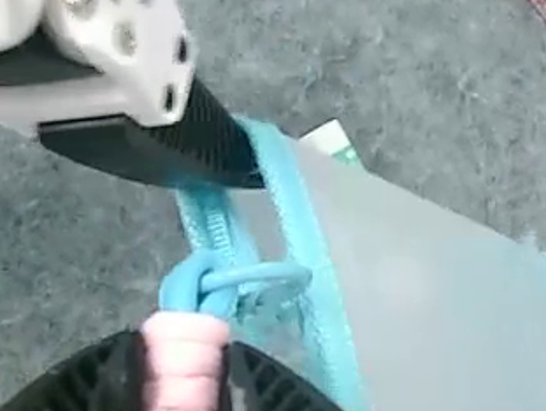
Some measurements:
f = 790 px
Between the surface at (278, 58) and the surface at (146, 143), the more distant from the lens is the surface at (278, 58).
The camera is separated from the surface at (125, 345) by 126 mm.
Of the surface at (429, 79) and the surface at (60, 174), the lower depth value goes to the surface at (60, 174).
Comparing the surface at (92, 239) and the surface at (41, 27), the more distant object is the surface at (92, 239).
